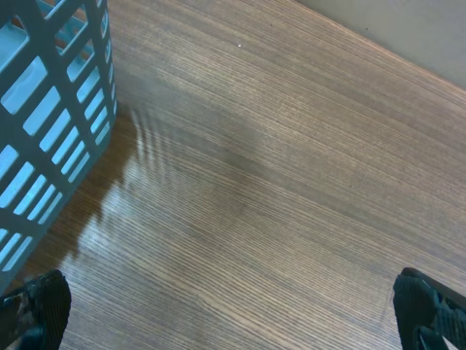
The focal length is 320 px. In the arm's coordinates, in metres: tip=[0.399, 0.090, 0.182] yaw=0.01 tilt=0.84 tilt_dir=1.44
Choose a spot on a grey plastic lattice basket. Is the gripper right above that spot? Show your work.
Grey plastic lattice basket: at (20, 102)
Going straight down, the gripper lands at: (198, 293)
Offset right in the image ≈ -0.094 m
Offset up in the image ≈ 0.080 m
Image right, in the arm's axes = (cos(yaw), sin(yaw)) = (cos(0.01), sin(0.01)) = (1.000, 0.010)
Image up, in the arm's axes = (-sin(yaw), cos(yaw)) = (-0.010, 1.000)
Move = offset right · image right + offset up · image up = -0.094 · (1.000, 0.010) + 0.080 · (-0.010, 1.000) = (-0.095, 0.079) m
Target = tip + move = (0.399, 0.090) + (-0.095, 0.079) = (0.304, 0.169) m
Length of the move = √((-0.095)² + 0.079²) = 0.124 m
Lined up (within 0.02 m)? 0.124 ≥ 0.02, so no
